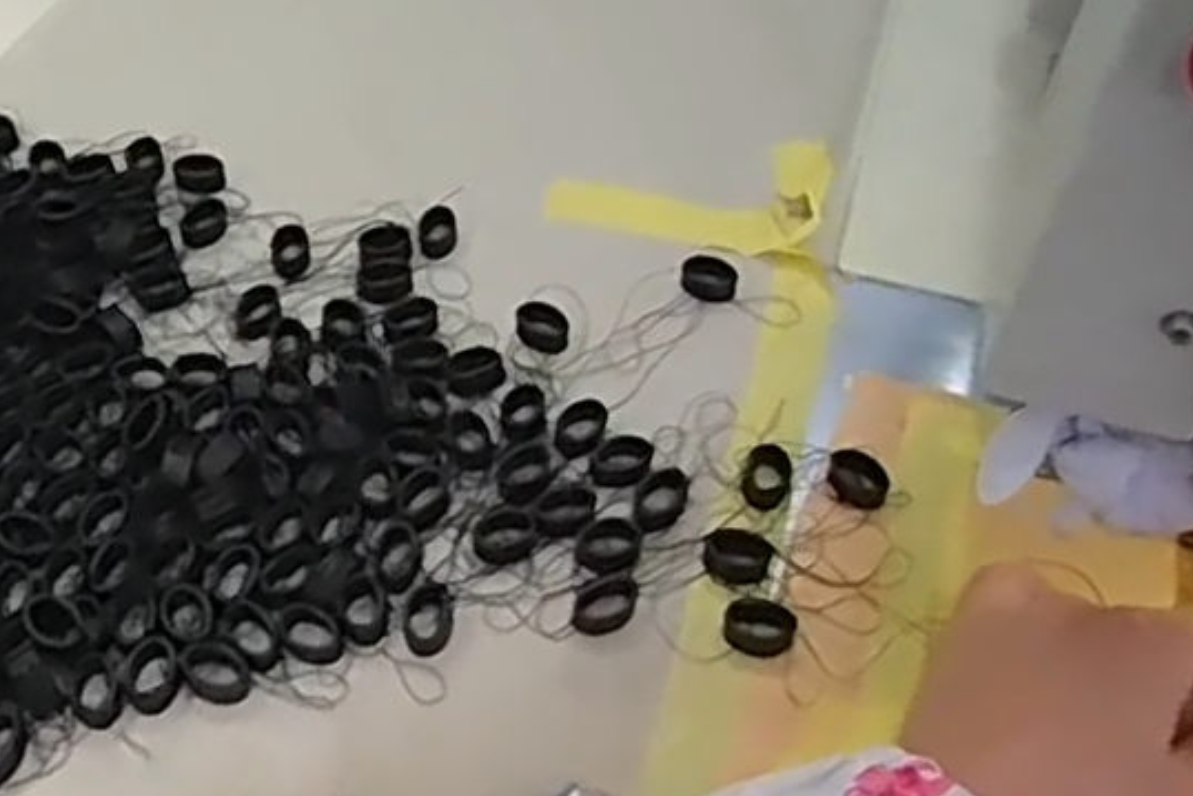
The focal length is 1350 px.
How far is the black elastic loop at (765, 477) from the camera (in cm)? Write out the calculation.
Opposite edges: (765, 443), (765, 512)
Real span: about 2.3 cm
Span in pixels = 512 - 443 = 69 px
Distance = focal length * real span / span in pixels = 1350 * 2.3 / 69 = 45.0 cm
